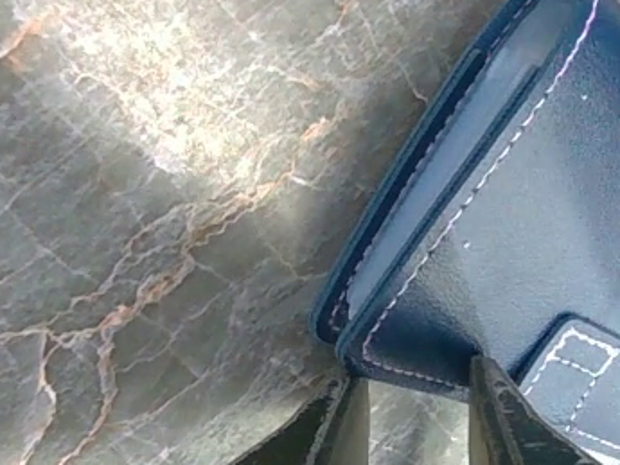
Q: What distance is there between point x=336, y=146 and point x=130, y=343 in millimeters? Roughly is fine. Answer in a sentence.
A: The 3D distance between point x=336, y=146 and point x=130, y=343 comes to 46 millimeters.
Q: Work out how far point x=130, y=343 is from the camera's viewpoint. I need it in millimeters. Roughly is fine. Answer in a sentence.
A: From where the picture was taken, point x=130, y=343 is about 126 millimeters away.
Q: At what distance from the camera does point x=47, y=318 appear in millimeters? Roughly is fine. Answer in a sentence.
A: The distance between the lens and point x=47, y=318 is 118 millimeters.
Q: Estimate the camera's range to point x=336, y=146. I need it in millimeters. Roughly is fine. Answer in a sentence.
A: In camera coordinates, point x=336, y=146 has a depth of 131 millimeters.
Q: How far back from the lens is point x=502, y=33 in millimeters? Roughly is fine. Answer in a sentence.
A: The camera is separated from point x=502, y=33 by 131 millimeters.
Q: How far away from the viewer does point x=572, y=178 sit in millimeters? Roughly is fine. Answer in a sentence.
A: Relative to the camera, point x=572, y=178 sits at a depth of 129 millimeters.
